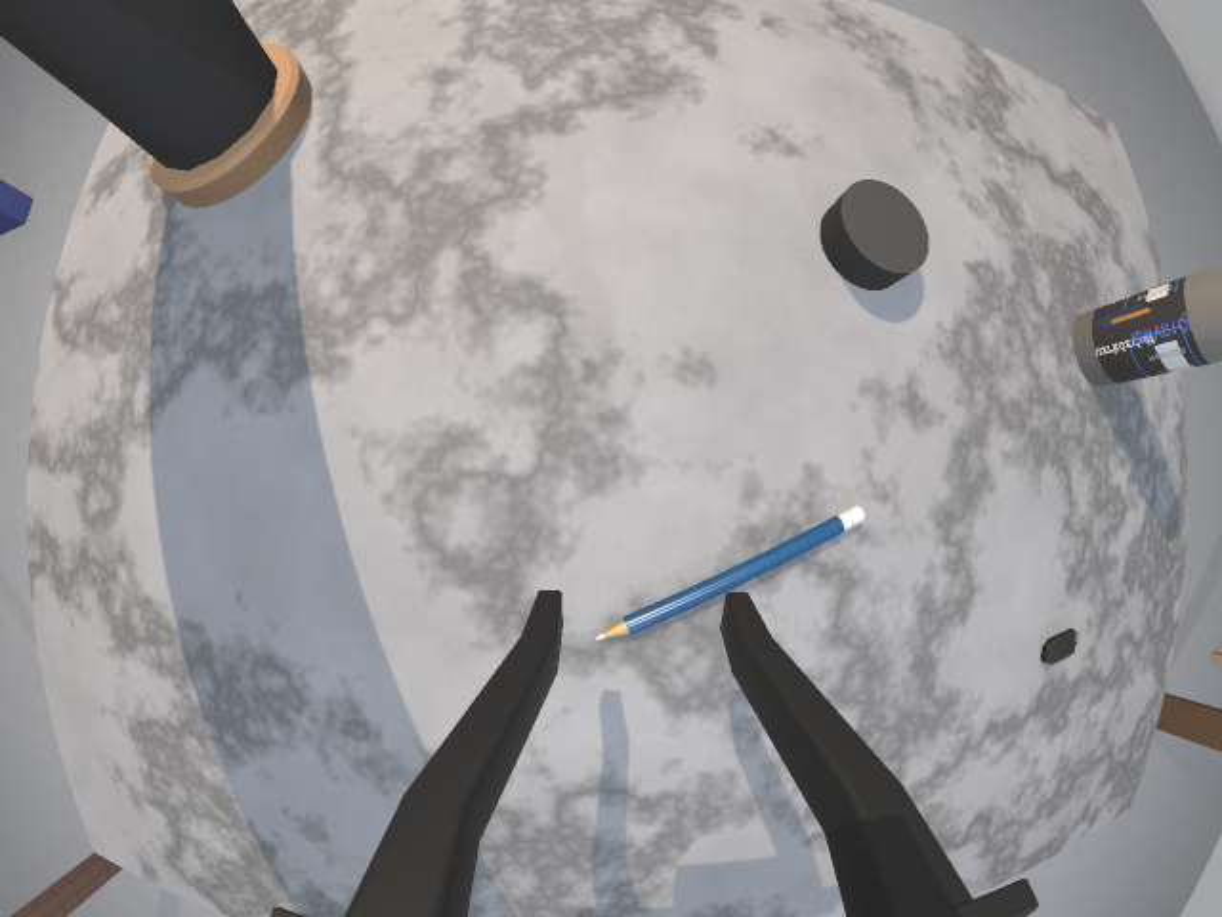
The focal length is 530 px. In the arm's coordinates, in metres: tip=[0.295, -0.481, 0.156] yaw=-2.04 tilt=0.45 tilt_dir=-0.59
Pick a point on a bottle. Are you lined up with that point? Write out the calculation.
Bottle: at (1152, 331)
Spot straight below the gripper: (620, 572)
Error right in the picture ≈ 0.245 m
Error up in the picture ≈ 0.104 m
Picture right, in the arm's axes = (cos(yaw), sin(yaw)) = (cos(-2.04), sin(-2.04)) = (-0.452, -0.892)
Picture up, in the arm's axes = (-sin(yaw), cos(yaw)) = (0.892, -0.452)
Move = error right × picture right + error up × picture up = 0.245 × (-0.452, -0.892) + 0.104 × (0.892, -0.452) = (-0.018, -0.266) m
Target = tip + move = (0.295, -0.481) + (-0.018, -0.266) = (0.277, -0.747) m
Length of the move = √((-0.018)² + (-0.266)²) = 0.267 m
Lined up (within 0.02 m)? 0.267 ≥ 0.02, so no
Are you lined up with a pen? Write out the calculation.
Pen: at (736, 575)
Spot straight below the gripper: (620, 572)
Error right in the picture ≈ 0.040 m
Error up in the picture ≈ 0.000 m
Picture right, in the arm's axes = (cos(yaw), sin(yaw)) = (cos(-2.04), sin(-2.04)) = (-0.452, -0.892)
Picture up, in the arm's axes = (-sin(yaw), cos(yaw)) = (0.892, -0.452)
Move = error right × picture right + error up × picture up = 0.040 × (-0.452, -0.892) + 0.000 × (0.892, -0.452) = (-0.018, -0.036) m
Target = tip + move = (0.295, -0.481) + (-0.018, -0.036) = (0.277, -0.517) m
Length of the move = √((-0.018)² + (-0.036)²) = 0.040 m
Lined up (within 0.02 m)? 0.040 ≥ 0.02, so no
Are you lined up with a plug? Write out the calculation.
Plug: at (1060, 646)
Spot straight below the gripper: (620, 572)
Error right in the picture ≈ 0.225 m
Error up in the picture ≈ -0.048 m
Picture right, in the arm's axes = (cos(yaw), sin(yaw)) = (cos(-2.04), sin(-2.04)) = (-0.452, -0.892)
Picture up, in the arm's axes = (-sin(yaw), cos(yaw)) = (0.892, -0.452)
Move = error right × picture right + error up × picture up = 0.225 × (-0.452, -0.892) + (-0.048) × (0.892, -0.452) = (-0.145, -0.179) m
Target = tip + move = (0.295, -0.481) + (-0.145, -0.179) = (0.150, -0.660) m
Length of the move = √((-0.145)² + (-0.179)²) = 0.230 m
Lined up (within 0.02 m)? 0.230 ≥ 0.02, so no
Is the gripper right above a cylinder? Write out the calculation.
Cylinder: at (873, 235)
Spot straight below the gripper: (620, 572)
Error right in the picture ≈ 0.093 m
Error up in the picture ≈ 0.128 m
Picture right, in the arm's axes = (cos(yaw), sin(yaw)) = (cos(-2.04), sin(-2.04)) = (-0.452, -0.892)
Picture up, in the arm's axes = (-sin(yaw), cos(yaw)) = (0.892, -0.452)
Move = error right × picture right + error up × picture up = 0.093 × (-0.452, -0.892) + 0.128 × (0.892, -0.452) = (0.072, -0.141) m
Target = tip + move = (0.295, -0.481) + (0.072, -0.141) = (0.367, -0.622) m
Length of the move = √(0.072² + (-0.141)²) = 0.158 m
Lined up (within 0.02 m)? 0.158 ≥ 0.02, so no
